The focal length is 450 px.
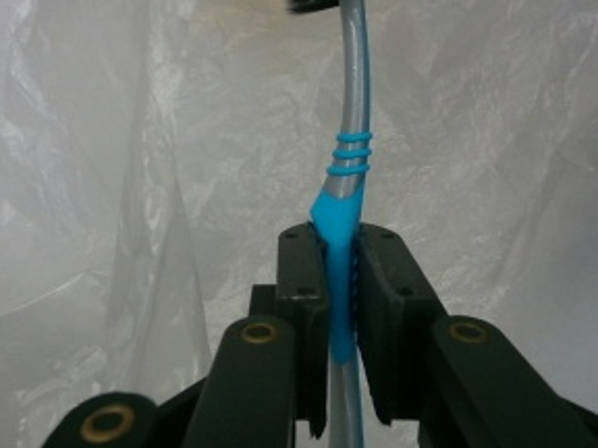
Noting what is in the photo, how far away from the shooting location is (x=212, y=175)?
0.196 m

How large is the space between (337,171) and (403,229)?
0.116 meters

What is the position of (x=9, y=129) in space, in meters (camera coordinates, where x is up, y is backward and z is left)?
(0.042, -0.198, 0.128)

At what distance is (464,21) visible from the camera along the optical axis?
0.219 m

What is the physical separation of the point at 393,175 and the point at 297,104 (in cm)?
5.4

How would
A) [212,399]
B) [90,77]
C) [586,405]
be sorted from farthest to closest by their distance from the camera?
[90,77], [586,405], [212,399]

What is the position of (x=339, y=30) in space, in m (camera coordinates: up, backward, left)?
(0.094, -0.220, -0.020)

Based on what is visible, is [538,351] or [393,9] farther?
[393,9]

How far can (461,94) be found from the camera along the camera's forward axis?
0.210m

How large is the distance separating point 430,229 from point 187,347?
0.368 ft

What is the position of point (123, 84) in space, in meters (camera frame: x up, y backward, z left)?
(0.064, -0.205, 0.079)

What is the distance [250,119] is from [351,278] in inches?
5.13

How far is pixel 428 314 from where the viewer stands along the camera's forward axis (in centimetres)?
7.3

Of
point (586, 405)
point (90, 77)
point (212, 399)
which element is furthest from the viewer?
point (90, 77)

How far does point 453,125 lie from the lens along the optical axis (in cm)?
20.7

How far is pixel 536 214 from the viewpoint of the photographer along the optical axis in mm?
198

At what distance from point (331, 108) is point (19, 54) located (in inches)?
5.74

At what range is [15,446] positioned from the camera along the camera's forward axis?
6.45 inches

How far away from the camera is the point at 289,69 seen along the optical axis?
0.697 feet

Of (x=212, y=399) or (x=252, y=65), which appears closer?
(x=212, y=399)

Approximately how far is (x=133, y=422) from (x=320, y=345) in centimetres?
3.1

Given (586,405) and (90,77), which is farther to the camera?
(90,77)

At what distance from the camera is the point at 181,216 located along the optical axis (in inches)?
7.50
